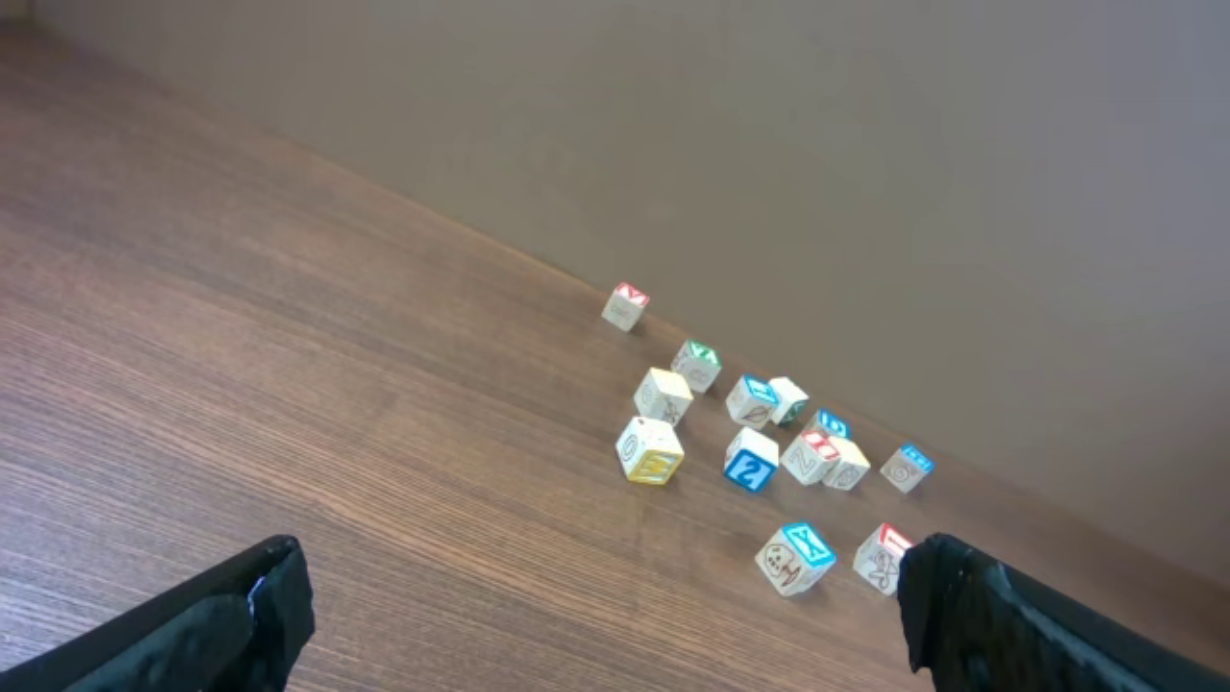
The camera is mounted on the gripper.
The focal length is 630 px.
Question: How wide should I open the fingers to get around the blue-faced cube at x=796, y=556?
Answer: 1.6 inches

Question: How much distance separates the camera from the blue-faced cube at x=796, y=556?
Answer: 14.7 inches

